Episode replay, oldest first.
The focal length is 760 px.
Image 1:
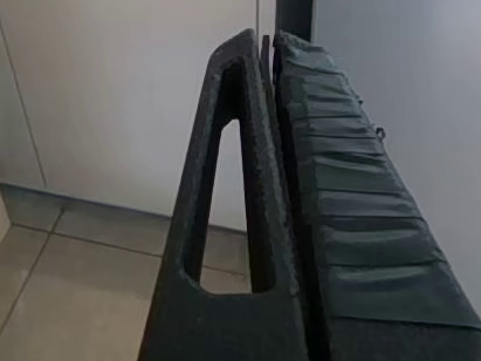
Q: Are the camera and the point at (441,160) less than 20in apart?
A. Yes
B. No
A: B
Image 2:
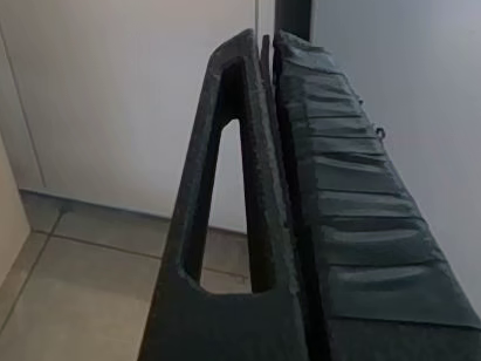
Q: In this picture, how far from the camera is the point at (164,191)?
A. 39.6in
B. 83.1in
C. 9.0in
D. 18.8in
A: A
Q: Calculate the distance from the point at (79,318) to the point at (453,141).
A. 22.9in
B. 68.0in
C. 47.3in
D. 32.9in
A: A
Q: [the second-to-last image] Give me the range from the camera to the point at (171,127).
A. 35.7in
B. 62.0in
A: A
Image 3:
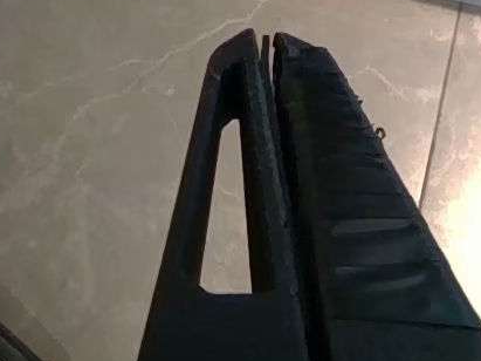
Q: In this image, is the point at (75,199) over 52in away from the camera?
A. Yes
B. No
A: B
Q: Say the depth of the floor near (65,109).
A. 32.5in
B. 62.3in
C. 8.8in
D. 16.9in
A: A
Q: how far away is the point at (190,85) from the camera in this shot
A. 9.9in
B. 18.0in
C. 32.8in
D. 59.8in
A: C
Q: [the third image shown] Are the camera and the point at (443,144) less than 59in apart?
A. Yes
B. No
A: A
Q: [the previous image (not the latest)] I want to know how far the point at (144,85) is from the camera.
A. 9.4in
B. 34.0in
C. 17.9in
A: B
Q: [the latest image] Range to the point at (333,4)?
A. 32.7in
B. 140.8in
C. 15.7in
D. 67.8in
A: A
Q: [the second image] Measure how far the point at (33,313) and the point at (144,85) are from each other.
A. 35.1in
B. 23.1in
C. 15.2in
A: C
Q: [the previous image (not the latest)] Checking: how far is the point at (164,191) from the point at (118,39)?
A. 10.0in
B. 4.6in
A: A
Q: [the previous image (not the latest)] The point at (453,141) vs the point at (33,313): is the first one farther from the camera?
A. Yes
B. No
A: B
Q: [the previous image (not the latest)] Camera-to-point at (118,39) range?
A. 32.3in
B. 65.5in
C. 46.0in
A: A
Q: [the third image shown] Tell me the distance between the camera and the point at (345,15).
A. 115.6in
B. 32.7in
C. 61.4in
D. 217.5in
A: B
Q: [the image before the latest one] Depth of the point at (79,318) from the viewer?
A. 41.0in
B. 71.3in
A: A
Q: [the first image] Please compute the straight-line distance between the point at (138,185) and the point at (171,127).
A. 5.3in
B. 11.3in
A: A
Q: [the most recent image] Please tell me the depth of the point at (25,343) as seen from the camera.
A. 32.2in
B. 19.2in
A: A
